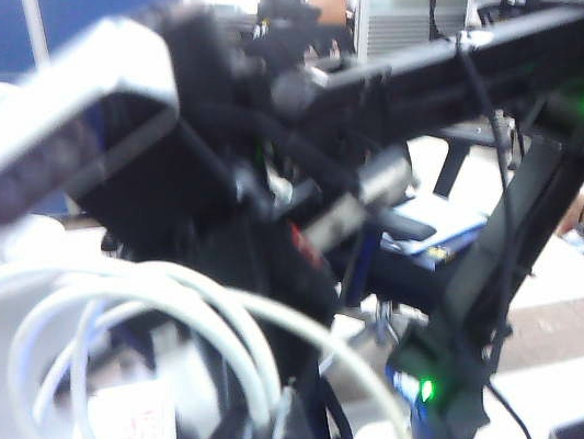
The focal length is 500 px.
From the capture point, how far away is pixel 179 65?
0.215 metres

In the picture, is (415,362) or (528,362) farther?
(528,362)

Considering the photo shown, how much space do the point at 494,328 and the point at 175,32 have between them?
1.135 ft

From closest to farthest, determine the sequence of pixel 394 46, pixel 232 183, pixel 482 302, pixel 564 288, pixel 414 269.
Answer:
pixel 232 183 < pixel 482 302 < pixel 414 269 < pixel 564 288 < pixel 394 46

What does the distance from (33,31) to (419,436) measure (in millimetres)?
2334

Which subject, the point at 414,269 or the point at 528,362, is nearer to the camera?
the point at 414,269

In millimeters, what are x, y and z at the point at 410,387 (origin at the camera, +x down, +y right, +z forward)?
(149, 105, 440)

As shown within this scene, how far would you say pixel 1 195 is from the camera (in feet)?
0.502

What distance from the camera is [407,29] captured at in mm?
3999

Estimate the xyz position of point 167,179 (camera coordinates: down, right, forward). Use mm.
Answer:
(-15, -46, 186)

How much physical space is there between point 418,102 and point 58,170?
7.89 inches

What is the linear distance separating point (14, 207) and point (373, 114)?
0.599 ft

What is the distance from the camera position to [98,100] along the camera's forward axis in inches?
6.16

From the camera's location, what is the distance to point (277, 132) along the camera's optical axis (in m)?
0.258

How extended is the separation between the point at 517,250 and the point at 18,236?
0.696m

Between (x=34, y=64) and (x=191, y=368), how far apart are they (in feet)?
8.047

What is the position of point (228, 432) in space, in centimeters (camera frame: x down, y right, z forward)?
(3.5, -1.0, 8.3)

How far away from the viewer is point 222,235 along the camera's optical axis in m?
0.182

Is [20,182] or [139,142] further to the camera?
[139,142]

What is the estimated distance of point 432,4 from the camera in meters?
3.835

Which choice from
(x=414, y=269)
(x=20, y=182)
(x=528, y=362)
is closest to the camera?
(x=20, y=182)

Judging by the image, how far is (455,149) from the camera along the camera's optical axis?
151.5cm

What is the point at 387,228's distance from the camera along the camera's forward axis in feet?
3.435
